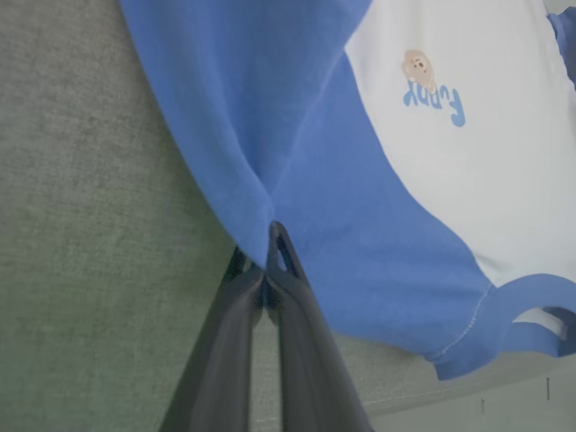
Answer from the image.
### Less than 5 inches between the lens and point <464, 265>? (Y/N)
N

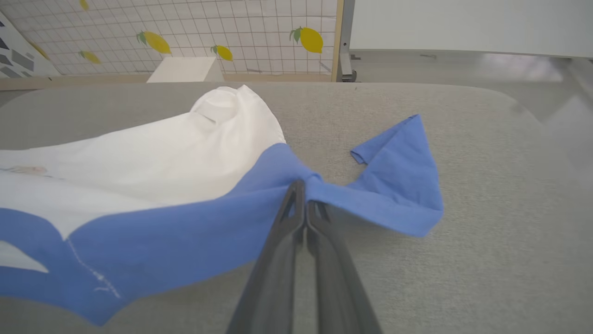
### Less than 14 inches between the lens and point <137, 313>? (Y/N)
Y

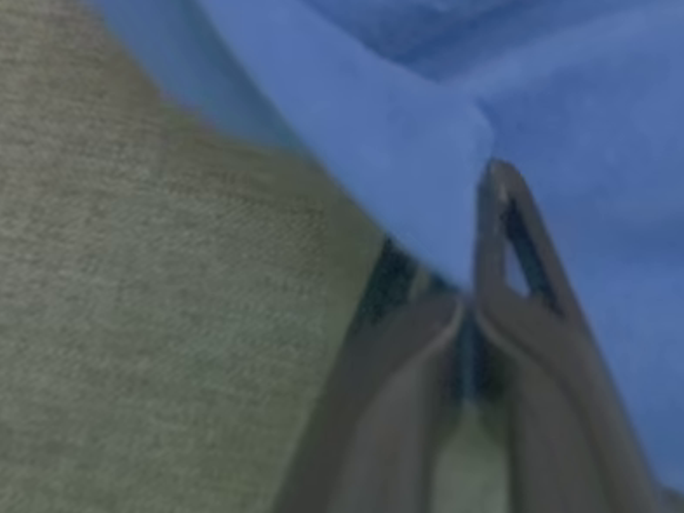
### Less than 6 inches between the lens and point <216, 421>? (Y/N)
Y

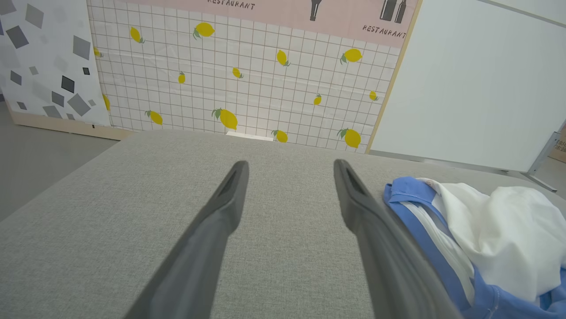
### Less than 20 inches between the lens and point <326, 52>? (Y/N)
N

